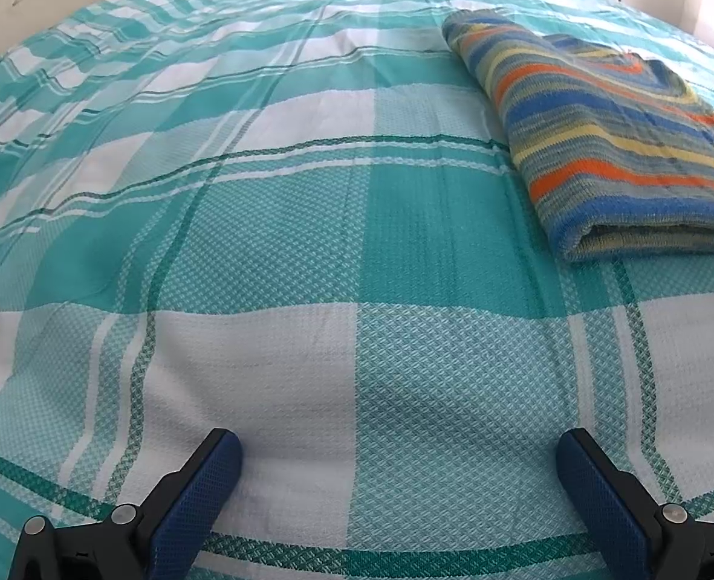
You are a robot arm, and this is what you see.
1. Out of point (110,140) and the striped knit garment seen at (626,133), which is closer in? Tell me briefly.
The striped knit garment seen at (626,133) is nearer.
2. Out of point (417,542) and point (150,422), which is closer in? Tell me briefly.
Point (417,542) is nearer.
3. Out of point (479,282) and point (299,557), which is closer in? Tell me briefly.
Point (299,557) is nearer.
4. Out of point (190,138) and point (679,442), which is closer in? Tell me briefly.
Point (679,442) is nearer.
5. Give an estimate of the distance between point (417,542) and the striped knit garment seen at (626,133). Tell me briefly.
Straight line: 0.182 m.
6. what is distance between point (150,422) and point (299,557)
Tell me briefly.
Somewhere around 0.062 m.
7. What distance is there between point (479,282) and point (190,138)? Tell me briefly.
The distance is about 0.197 m.
